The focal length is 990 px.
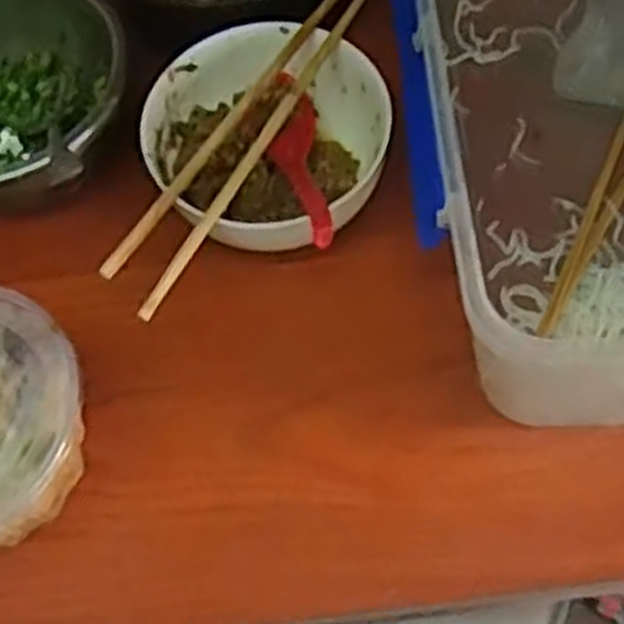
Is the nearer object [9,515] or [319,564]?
[9,515]

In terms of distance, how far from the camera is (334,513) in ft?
1.92

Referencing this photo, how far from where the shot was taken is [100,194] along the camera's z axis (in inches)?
26.77

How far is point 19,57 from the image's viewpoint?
728mm

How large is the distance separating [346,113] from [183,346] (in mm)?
186

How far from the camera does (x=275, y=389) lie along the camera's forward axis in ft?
2.01

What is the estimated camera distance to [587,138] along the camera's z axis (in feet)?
2.15

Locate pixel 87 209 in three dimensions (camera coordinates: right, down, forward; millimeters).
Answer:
(-153, -70, 677)

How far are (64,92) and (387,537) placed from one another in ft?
1.29

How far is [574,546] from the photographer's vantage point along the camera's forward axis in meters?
0.55

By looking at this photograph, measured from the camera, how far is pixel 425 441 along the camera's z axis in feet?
1.92

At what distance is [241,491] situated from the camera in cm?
58.9

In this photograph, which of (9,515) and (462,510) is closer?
(9,515)

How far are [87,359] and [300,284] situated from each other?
14.1 centimetres

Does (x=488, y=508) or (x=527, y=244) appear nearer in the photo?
(x=488, y=508)

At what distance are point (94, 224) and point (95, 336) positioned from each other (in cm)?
8.2

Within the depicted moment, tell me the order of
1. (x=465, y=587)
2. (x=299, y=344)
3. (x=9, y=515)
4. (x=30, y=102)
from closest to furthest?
(x=9, y=515), (x=465, y=587), (x=299, y=344), (x=30, y=102)

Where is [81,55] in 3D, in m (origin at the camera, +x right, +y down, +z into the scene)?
(-0.168, -0.187, 0.721)

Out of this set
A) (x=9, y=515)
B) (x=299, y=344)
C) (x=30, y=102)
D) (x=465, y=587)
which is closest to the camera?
(x=9, y=515)

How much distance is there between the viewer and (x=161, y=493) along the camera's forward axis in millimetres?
590

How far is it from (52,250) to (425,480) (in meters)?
0.29

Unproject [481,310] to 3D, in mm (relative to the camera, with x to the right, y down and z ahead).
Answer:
(81, -1, 471)
